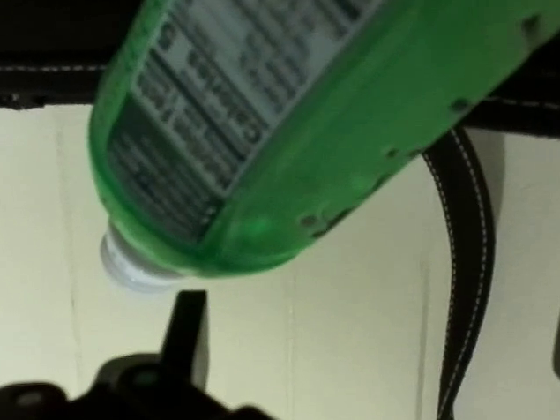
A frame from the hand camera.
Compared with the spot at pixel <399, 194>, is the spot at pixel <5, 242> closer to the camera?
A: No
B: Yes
A
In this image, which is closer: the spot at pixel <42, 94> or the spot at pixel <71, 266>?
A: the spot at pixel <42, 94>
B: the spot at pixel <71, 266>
A
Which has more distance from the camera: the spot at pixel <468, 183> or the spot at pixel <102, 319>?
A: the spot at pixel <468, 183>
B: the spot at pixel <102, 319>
B
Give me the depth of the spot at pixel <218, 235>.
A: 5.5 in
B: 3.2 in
A
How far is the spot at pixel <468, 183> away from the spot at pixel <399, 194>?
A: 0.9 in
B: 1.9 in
B
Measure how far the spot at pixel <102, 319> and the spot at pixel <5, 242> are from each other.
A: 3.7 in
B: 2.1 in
A
